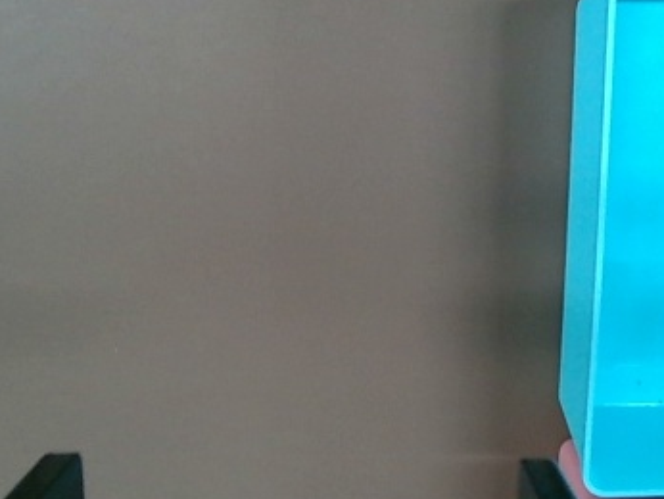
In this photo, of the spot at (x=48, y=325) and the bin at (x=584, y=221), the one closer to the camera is the bin at (x=584, y=221).
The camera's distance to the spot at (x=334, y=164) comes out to 51 centimeters.
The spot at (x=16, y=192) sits 53 centimeters from the camera.
